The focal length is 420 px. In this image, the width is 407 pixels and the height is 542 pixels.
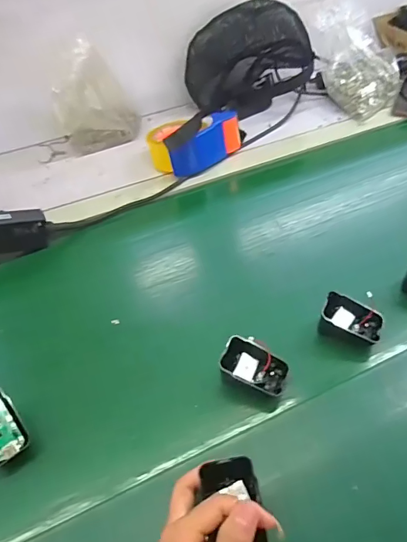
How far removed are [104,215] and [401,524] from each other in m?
0.54

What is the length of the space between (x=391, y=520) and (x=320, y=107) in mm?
737

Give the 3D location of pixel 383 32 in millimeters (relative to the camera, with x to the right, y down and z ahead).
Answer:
(395, -523, 932)

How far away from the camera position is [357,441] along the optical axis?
15.62 inches

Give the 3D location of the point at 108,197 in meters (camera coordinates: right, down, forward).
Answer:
(-0.151, -0.118, 0.686)

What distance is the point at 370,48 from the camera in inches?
32.56

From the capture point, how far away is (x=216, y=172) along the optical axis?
74.7 centimetres

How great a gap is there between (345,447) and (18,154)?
75.4 cm

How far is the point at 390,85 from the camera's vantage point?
82.3cm

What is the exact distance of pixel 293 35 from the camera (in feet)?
2.64

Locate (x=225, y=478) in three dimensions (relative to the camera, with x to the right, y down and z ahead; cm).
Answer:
(1.7, 16.2, 32.4)

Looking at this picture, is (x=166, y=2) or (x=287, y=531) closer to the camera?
(x=287, y=531)

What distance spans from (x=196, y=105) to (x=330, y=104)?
27.0cm

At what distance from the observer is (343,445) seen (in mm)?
398

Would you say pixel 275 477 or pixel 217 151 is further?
pixel 217 151

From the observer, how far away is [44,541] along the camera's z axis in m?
0.35

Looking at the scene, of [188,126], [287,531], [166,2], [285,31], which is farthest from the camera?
[166,2]

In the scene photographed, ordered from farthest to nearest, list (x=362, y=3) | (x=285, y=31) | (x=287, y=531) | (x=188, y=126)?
(x=362, y=3), (x=285, y=31), (x=188, y=126), (x=287, y=531)

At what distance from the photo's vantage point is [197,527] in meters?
0.29

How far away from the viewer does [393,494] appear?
37.2 centimetres

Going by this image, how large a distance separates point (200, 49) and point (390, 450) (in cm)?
76.6

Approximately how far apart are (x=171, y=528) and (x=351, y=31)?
2.933 feet

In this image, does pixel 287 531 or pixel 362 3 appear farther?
pixel 362 3
